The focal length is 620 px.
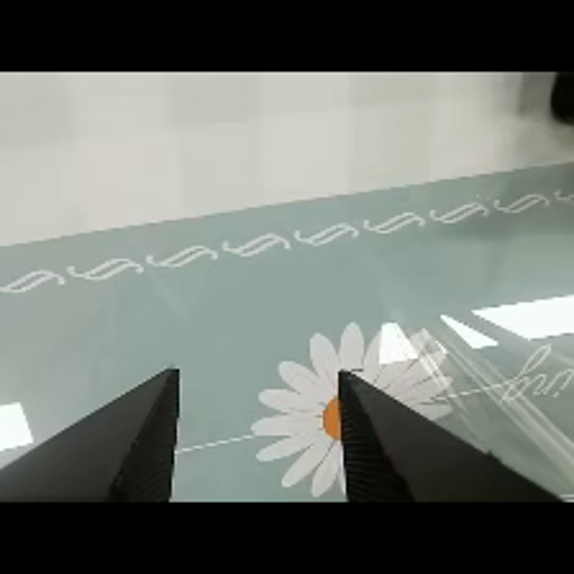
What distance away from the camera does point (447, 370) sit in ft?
1.150

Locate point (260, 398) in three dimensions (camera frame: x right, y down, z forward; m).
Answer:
(-0.004, 0.054, 0.329)

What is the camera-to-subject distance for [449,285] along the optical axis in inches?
12.81

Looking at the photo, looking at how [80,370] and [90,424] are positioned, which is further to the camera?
[80,370]

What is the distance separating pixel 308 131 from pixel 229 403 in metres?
0.145

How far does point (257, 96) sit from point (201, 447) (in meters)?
0.185

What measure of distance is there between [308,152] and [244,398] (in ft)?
0.435

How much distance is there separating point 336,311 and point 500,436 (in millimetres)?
153

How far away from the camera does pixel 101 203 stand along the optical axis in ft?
0.866

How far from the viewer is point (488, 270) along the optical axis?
0.327 m

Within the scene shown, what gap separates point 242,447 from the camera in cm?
34.0

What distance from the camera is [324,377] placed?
1.091ft

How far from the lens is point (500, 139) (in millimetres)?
296

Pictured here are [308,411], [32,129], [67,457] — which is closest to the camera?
[67,457]

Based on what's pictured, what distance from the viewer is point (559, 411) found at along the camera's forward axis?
0.387 meters

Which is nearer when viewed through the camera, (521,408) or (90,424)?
(90,424)

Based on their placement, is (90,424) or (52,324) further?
(52,324)

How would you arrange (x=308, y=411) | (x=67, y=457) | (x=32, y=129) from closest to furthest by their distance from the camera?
(x=67, y=457) < (x=32, y=129) < (x=308, y=411)

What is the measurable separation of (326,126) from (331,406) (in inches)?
6.04

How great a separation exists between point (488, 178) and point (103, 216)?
7.27 inches

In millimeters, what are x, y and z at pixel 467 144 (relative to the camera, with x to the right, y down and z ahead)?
(95, -72, 293)

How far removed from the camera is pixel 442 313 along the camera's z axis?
13.08 inches

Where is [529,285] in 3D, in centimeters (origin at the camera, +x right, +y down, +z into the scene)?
(14.4, -0.6, 33.8)
